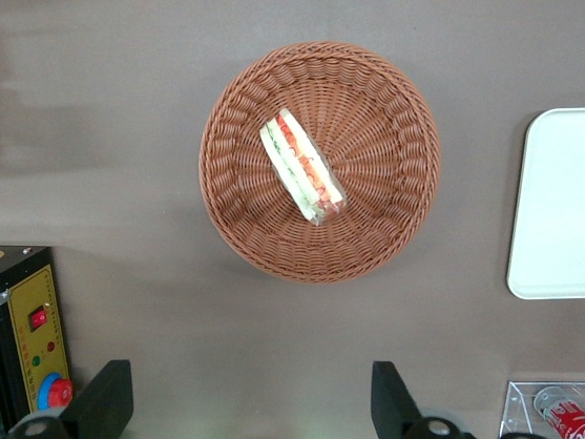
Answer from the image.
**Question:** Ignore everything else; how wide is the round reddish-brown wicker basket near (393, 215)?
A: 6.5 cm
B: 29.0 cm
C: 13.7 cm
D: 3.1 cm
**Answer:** B

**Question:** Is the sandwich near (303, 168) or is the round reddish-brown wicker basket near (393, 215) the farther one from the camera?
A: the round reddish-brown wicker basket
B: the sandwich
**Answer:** A

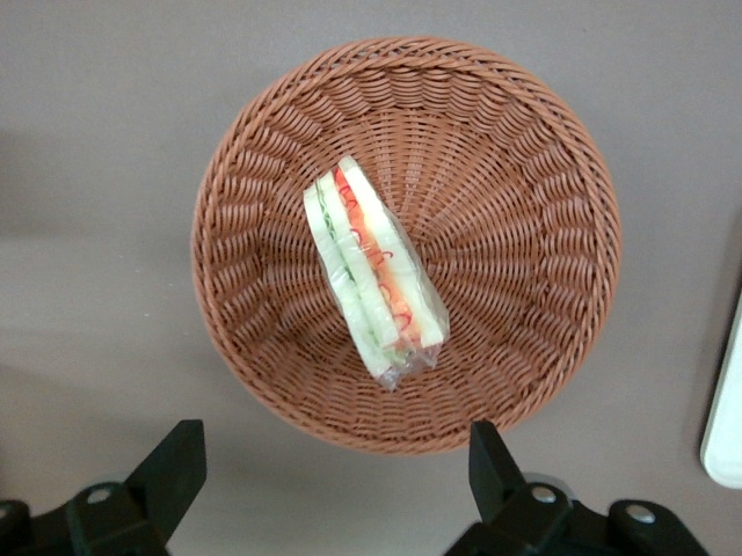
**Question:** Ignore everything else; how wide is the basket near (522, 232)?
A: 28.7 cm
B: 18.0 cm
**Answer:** A

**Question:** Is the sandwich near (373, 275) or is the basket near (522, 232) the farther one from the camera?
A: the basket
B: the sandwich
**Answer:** A

